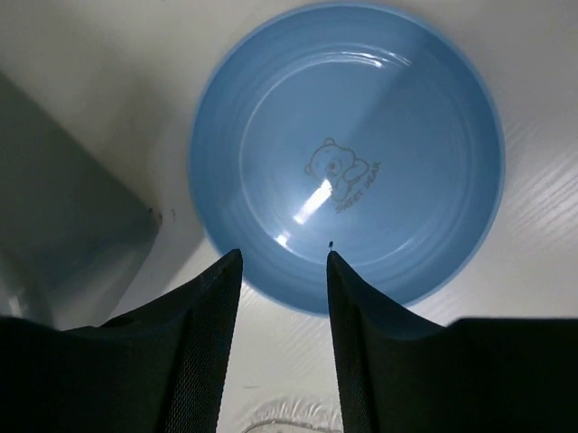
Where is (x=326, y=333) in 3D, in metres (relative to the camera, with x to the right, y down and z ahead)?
(0.024, 0.096, 0.283)

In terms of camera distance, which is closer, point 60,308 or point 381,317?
point 381,317

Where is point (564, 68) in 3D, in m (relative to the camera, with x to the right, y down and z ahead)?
(0.152, -0.083, 0.199)

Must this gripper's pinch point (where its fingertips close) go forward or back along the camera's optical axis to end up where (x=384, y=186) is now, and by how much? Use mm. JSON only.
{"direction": "forward", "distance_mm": 90}

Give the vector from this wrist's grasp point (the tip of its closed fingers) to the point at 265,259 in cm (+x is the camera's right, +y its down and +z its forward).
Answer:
(-1.8, 1.6, 12.1)

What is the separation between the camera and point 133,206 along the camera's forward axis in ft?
0.91

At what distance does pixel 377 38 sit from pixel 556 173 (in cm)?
13.7

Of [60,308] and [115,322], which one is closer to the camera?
[115,322]

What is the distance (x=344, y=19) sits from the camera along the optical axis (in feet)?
0.69

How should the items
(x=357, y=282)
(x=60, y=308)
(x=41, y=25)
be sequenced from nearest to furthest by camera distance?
1. (x=357, y=282)
2. (x=60, y=308)
3. (x=41, y=25)

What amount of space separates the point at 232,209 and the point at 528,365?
0.25 m

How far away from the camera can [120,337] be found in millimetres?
60

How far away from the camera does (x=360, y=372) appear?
0.07 metres

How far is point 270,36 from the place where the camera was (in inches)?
8.84

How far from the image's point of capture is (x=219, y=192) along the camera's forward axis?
26.3cm

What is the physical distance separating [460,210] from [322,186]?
91mm

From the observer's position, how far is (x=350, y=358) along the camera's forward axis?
0.08 m

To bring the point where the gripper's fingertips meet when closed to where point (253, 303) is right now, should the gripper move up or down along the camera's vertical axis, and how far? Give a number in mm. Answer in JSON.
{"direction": "down", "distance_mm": 55}

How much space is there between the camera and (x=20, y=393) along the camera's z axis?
3.6cm

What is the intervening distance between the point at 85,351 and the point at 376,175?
0.705 ft

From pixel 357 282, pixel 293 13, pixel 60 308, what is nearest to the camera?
pixel 357 282

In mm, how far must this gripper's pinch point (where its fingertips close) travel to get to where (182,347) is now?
78

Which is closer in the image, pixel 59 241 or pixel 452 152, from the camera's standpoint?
pixel 59 241

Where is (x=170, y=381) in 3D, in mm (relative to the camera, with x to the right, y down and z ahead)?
(-24, 32, 67)

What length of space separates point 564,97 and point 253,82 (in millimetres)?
190

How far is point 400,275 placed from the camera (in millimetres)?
248
